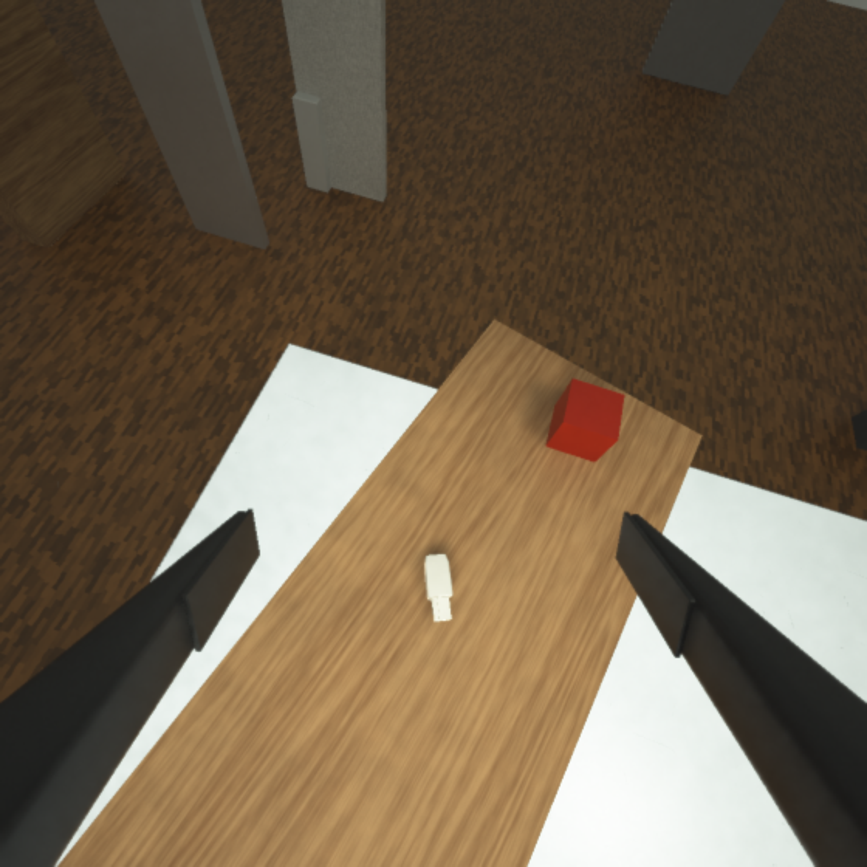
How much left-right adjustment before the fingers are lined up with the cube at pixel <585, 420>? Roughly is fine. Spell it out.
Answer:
Right by eleven centimetres
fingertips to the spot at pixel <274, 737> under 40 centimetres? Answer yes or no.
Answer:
Yes
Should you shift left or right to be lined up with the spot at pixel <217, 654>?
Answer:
Left
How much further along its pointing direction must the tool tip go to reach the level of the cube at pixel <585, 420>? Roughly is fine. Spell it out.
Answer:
Twenty-two centimetres
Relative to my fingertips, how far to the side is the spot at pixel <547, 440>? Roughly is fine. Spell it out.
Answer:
Right by nine centimetres
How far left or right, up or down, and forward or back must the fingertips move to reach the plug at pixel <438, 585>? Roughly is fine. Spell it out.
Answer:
Right by zero centimetres, then down by fourteen centimetres, then forward by fourteen centimetres
